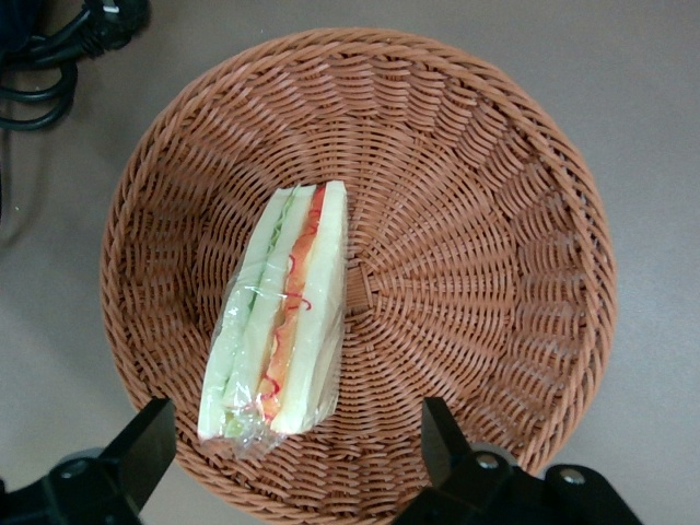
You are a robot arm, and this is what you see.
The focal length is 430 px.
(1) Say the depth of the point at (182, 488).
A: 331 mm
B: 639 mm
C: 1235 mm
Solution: A
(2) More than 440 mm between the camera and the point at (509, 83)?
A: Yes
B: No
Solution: B
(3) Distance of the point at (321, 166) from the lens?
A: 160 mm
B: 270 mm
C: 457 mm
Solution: B
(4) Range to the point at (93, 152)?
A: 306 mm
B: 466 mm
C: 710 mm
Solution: A
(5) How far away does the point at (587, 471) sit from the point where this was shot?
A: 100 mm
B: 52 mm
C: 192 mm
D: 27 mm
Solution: A
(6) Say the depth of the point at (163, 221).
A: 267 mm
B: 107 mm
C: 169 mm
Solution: A
